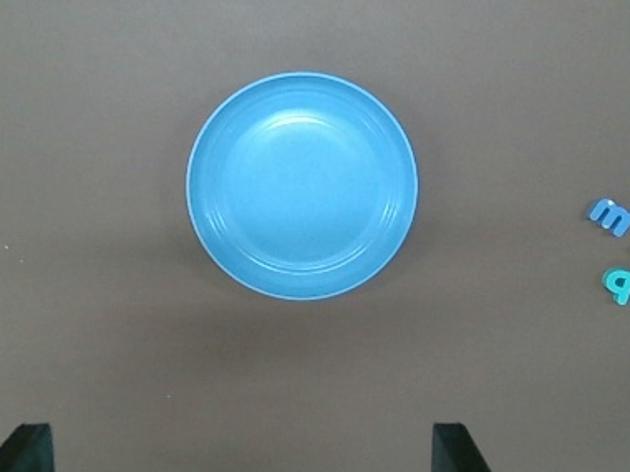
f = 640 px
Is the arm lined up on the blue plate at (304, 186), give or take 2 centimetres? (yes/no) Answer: no
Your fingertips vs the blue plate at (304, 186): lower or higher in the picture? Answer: lower
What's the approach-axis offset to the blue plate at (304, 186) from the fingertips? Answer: roughly 40.5 centimetres
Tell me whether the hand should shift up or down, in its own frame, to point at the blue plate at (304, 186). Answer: up
